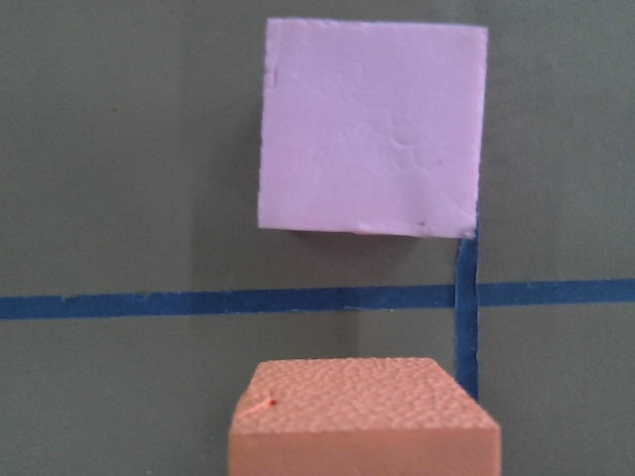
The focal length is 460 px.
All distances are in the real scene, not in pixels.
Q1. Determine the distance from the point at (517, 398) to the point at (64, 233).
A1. Roughly 200 mm

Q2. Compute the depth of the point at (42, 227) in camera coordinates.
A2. Roughly 189 mm

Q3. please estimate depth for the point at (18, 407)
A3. Roughly 192 mm

